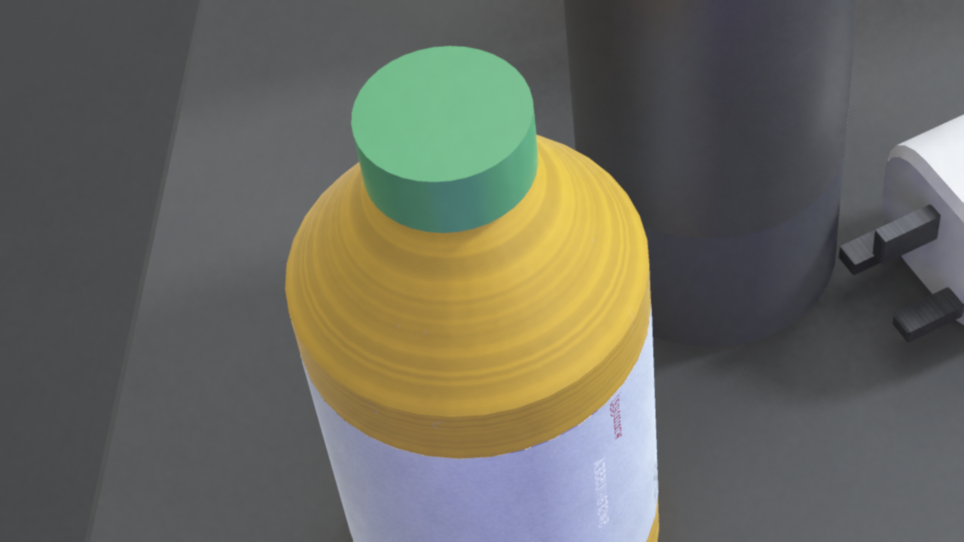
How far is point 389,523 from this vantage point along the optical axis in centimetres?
37.2

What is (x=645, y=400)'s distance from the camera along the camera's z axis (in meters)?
0.367

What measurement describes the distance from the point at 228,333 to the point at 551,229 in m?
0.153

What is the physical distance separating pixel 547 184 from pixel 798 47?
2.88 inches

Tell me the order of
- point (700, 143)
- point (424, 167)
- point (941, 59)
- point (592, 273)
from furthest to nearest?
point (941, 59)
point (700, 143)
point (592, 273)
point (424, 167)

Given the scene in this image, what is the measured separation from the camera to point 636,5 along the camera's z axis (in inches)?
14.55

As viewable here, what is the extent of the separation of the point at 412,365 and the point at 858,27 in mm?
221

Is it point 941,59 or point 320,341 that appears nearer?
point 320,341

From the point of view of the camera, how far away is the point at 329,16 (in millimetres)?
527

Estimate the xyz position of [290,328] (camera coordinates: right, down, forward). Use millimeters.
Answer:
(-45, 14, 464)

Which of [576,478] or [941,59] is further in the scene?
[941,59]

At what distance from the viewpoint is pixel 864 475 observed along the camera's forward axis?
1.395ft

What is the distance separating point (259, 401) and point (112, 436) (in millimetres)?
34

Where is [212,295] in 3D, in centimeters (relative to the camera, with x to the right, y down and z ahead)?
(-6.5, 0.6, 47.2)

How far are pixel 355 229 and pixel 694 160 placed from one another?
0.303 ft

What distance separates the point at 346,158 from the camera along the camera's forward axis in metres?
0.495

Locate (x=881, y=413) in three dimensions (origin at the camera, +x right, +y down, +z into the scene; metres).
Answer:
(0.089, 0.032, 0.434)

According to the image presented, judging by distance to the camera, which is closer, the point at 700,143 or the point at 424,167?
the point at 424,167

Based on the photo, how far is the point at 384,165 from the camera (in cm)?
31.5

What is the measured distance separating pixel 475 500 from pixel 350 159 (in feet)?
0.526

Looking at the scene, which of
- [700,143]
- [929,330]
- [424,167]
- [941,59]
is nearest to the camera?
[424,167]

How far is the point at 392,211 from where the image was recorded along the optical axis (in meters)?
0.322

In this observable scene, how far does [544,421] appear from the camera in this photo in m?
0.339
